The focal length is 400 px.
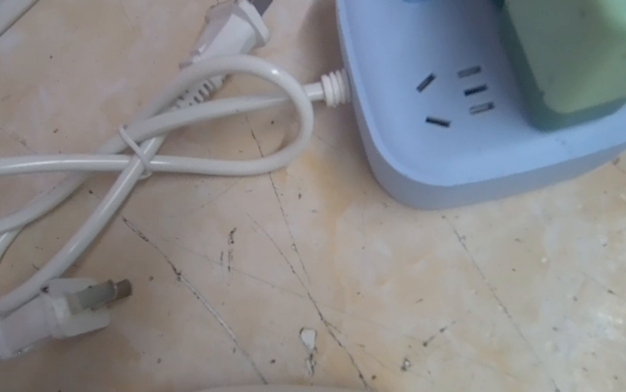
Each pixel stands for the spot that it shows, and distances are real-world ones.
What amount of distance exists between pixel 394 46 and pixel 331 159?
1.78 inches

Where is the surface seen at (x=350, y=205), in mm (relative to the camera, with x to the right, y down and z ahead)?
(15, 4, 157)

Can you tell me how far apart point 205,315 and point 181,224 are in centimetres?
3.6

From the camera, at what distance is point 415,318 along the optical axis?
14.2cm

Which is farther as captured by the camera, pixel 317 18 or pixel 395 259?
pixel 317 18

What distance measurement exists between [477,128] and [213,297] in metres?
0.109

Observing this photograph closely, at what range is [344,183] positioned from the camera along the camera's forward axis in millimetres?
160

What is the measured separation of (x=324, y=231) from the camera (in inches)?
6.13

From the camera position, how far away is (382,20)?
144 millimetres

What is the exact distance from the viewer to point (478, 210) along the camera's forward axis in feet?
0.493

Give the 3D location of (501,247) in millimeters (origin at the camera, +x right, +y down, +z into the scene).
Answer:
(68, 18, 146)

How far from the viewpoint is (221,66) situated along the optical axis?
0.478ft

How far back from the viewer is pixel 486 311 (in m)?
0.140

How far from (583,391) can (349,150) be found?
0.369ft

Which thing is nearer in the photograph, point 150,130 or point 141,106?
point 150,130

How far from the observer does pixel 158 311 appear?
0.509 feet

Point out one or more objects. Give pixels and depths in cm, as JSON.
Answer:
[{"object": "blue square power strip", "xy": [417, 133], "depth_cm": 13.1}]

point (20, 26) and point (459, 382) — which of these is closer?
point (459, 382)
